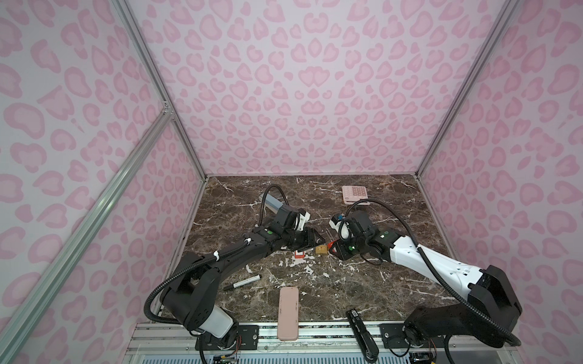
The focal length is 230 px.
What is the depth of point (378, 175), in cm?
122.3
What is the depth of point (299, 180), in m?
1.210
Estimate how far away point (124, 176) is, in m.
0.683
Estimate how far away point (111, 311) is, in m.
0.682
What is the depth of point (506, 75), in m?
0.747
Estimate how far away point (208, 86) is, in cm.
90.8
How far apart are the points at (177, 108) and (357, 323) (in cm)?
108.7
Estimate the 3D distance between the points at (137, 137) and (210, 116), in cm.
30.7
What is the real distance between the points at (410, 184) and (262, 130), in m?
0.802
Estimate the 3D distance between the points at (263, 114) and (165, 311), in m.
0.855
